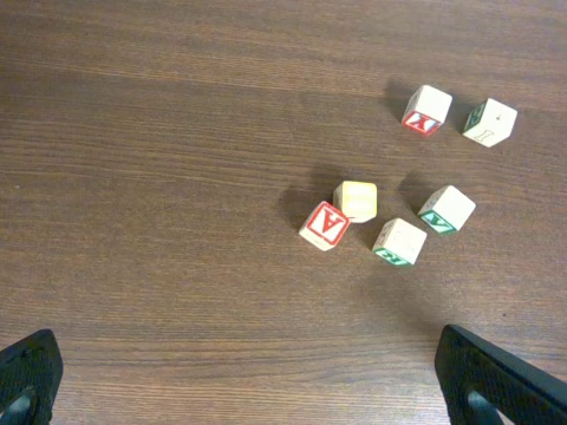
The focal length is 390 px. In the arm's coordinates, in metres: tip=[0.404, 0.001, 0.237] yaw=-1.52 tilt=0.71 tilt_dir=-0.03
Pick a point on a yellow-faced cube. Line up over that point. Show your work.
Yellow-faced cube: at (353, 194)
Where the gripper would land: (230, 322)
Error right in the picture: about 0.106 m
Error up in the picture: about 0.110 m
Picture right, in the arm's axes = (cos(yaw), sin(yaw)) = (cos(-1.52), sin(-1.52)) = (0.051, -0.999)
Picture up, in the arm's axes = (-sin(yaw), cos(yaw)) = (0.999, 0.051)
Move = error right * picture right + error up * picture up = 0.106 * (0.051, -0.999) + 0.110 * (0.999, 0.051) = (0.115, -0.100) m
Goal = tip + move = (0.404, 0.001) + (0.115, -0.100) = (0.519, -0.099) m
Length of the move = sqrt(0.115^2 + (-0.100)^2) = 0.152 m
Lined up to begin with (within 0.02 m)? 0.152 >= 0.02, so no
